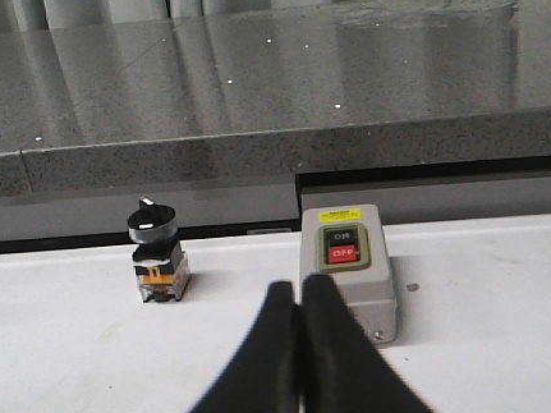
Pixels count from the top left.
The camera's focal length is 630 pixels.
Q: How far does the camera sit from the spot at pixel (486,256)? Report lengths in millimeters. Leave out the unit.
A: 476
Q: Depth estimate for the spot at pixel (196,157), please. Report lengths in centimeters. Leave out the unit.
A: 51.3
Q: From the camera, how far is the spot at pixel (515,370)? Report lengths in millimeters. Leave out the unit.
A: 370
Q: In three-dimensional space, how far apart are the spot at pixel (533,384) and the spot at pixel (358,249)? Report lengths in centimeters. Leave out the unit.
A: 12.5
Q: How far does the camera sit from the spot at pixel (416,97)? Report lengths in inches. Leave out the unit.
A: 21.0
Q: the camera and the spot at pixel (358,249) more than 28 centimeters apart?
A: yes
